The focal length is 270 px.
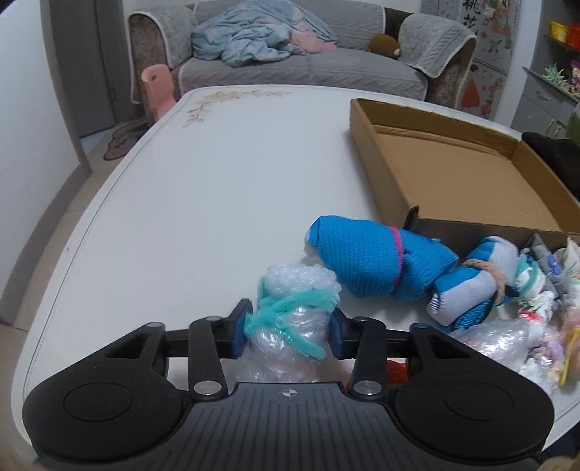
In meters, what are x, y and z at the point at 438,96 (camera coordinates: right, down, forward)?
(0.752, -0.758, 1.063)

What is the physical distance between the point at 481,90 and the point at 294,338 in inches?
74.28

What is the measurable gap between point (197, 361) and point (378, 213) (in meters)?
0.21

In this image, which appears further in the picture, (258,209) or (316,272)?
(258,209)

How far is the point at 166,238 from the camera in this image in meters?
0.21

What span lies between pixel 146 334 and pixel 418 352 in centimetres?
9.0

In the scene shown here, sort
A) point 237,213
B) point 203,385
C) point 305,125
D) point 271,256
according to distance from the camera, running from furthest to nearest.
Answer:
point 305,125 > point 237,213 > point 271,256 > point 203,385

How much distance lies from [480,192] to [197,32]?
145.9cm

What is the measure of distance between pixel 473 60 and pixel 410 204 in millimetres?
1683

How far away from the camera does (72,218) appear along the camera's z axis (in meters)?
0.91

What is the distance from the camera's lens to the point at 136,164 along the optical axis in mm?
284

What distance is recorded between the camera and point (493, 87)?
1.13 metres

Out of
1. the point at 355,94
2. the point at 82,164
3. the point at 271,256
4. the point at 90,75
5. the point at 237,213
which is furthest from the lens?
the point at 90,75

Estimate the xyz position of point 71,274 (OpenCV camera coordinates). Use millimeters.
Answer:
(-190, 25, 178)

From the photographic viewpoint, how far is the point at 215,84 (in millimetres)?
997

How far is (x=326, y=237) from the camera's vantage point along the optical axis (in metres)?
0.17

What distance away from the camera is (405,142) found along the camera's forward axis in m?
0.33

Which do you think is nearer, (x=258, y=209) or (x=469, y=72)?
(x=258, y=209)

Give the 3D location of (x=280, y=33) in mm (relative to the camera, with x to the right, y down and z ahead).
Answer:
(-41, -983, 969)

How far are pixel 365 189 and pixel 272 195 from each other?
3.63 inches

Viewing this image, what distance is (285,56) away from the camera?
1.01 m

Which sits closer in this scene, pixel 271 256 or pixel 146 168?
pixel 271 256

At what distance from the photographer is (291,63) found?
1.00 meters
